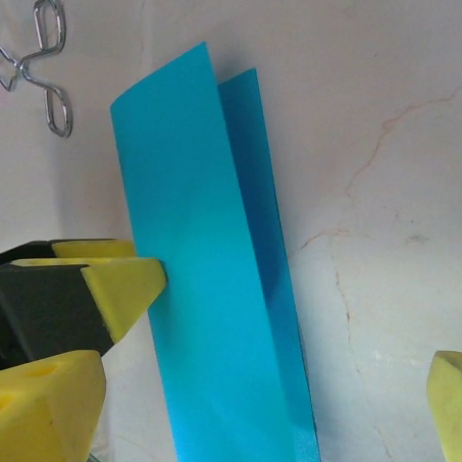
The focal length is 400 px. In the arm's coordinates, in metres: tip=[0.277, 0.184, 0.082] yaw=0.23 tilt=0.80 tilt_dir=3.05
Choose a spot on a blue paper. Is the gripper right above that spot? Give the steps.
Blue paper: at (223, 319)
Spot straight below the gripper: (404, 290)
Error right in the picture ≈ -0.070 m
Error up in the picture ≈ -0.027 m
Picture right, in the arm's axes = (cos(yaw), sin(yaw)) = (cos(0.23), sin(0.23)) = (0.974, 0.228)
Picture up, in the arm's axes = (-sin(yaw), cos(yaw)) = (-0.228, 0.974)
Move = error right × picture right + error up × picture up = -0.070 × (0.974, 0.228) + (-0.027) × (-0.228, 0.974) = (-0.062, -0.042) m
Goal = tip + move = (0.277, 0.184) + (-0.062, -0.042) = (0.215, 0.142) m
Length of the move = √((-0.062)² + (-0.042)²) = 0.075 m
Lined up (within 0.02 m)? 0.075 ≥ 0.02, so no
